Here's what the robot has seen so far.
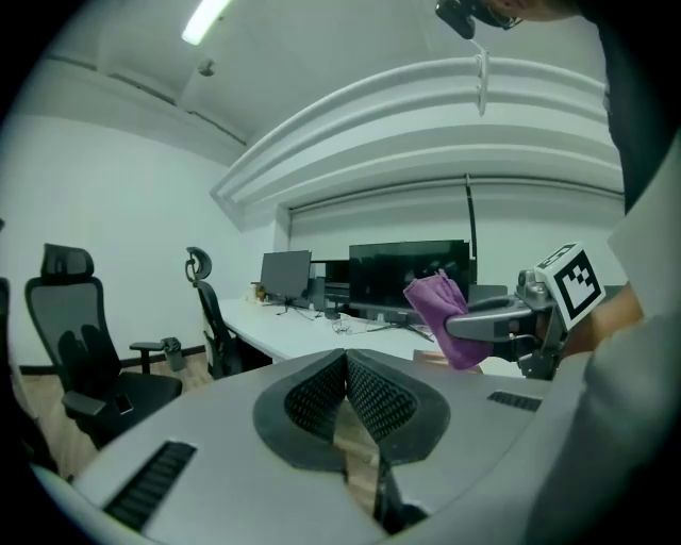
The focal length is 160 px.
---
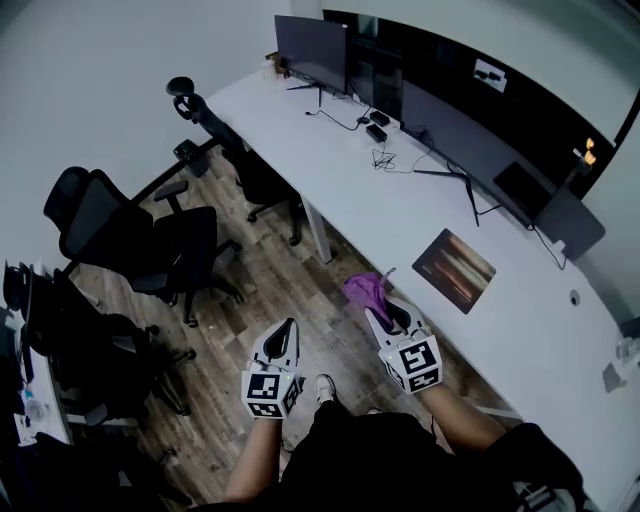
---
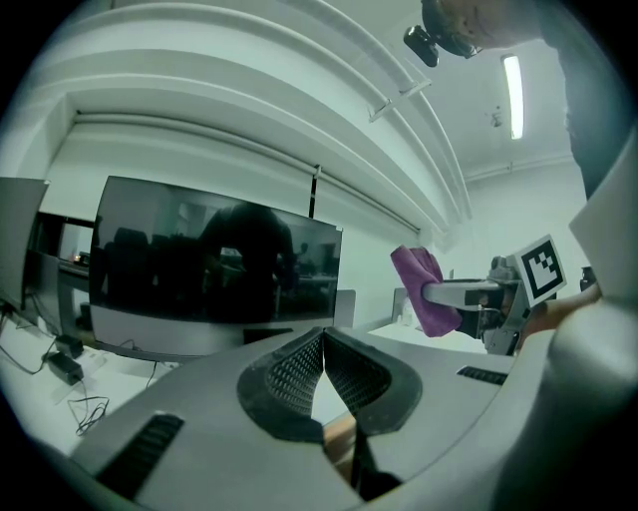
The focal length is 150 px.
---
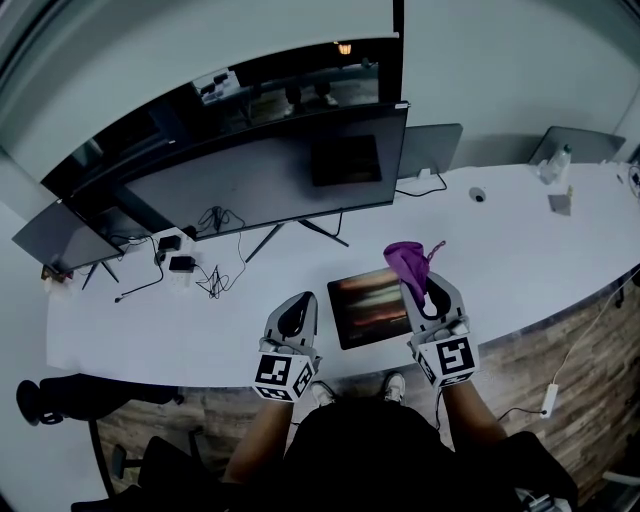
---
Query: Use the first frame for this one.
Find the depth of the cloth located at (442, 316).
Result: 0.178 metres
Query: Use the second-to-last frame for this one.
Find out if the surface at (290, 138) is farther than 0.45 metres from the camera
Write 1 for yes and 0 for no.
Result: 1
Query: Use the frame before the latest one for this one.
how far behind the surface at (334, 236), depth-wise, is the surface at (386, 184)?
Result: 0.677 metres
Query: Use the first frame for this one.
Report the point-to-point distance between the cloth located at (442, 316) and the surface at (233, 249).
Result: 2.329 metres
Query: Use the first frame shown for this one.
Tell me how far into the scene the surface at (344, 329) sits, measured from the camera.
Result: 0.822 metres
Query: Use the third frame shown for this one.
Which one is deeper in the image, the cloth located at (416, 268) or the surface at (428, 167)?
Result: the surface at (428, 167)
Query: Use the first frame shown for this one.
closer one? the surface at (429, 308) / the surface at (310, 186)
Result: the surface at (429, 308)
